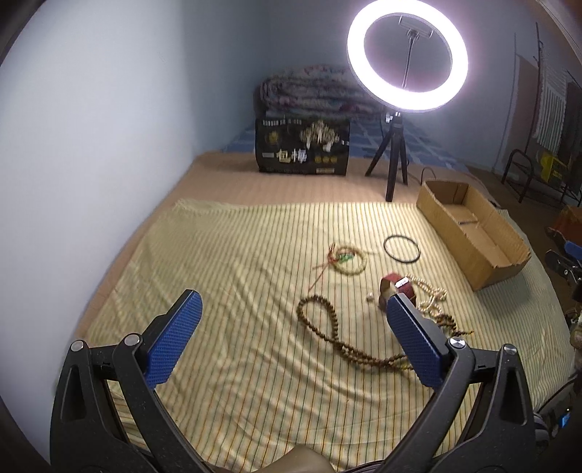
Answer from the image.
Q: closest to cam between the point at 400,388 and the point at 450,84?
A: the point at 400,388
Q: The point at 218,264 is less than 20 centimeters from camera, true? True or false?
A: false
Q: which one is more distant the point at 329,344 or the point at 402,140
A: the point at 402,140
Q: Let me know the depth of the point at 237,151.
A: about 76.3 centimeters
